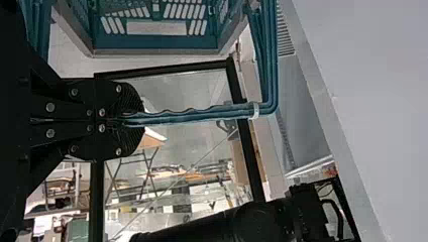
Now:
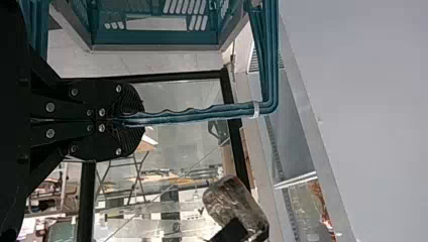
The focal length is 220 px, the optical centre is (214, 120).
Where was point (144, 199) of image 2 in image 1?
[156, 195]
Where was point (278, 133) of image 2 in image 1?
[287, 122]
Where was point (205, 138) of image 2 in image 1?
[214, 132]
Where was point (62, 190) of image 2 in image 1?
[75, 188]
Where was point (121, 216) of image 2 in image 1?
[134, 212]
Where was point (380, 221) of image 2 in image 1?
[405, 203]
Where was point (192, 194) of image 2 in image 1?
[203, 189]
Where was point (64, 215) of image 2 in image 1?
[79, 212]
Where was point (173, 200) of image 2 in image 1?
[183, 193]
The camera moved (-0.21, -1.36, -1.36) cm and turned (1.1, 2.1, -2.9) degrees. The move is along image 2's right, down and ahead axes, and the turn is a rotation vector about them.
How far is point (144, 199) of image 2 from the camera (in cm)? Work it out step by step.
Same point in image 1: (156, 195)
Lens distortion: small
Without the rotation = (156, 195) rotated by (-1.1, -2.1, 2.9) degrees = (143, 197)
Parallax in y = 197 - 199 = -2 px, too small to triangulate
Depth ≈ 76.3 cm
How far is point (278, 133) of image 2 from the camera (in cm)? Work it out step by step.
Same point in image 1: (287, 122)
Lens distortion: small
Without the rotation = (287, 122) rotated by (-1.1, -2.1, 2.9) degrees = (278, 130)
Parallax in y = 130 - 133 = -3 px, too small to triangulate
Depth ≈ 79.4 cm
